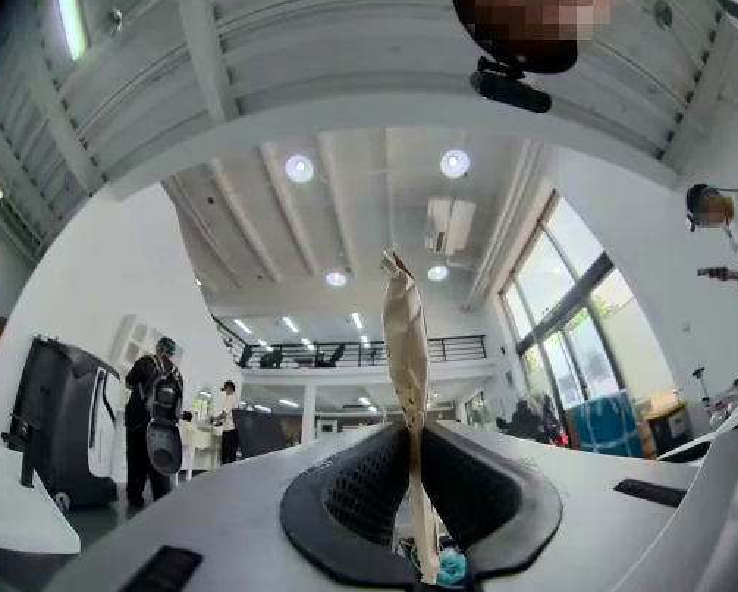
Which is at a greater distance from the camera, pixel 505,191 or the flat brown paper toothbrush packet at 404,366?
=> pixel 505,191
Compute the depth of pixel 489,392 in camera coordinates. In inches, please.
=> 204.1 inches
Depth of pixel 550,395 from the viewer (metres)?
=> 3.035 metres
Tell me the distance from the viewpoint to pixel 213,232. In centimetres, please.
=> 568.4 centimetres
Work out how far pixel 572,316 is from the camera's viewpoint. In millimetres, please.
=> 2762 millimetres
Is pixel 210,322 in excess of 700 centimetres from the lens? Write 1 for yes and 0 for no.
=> 0
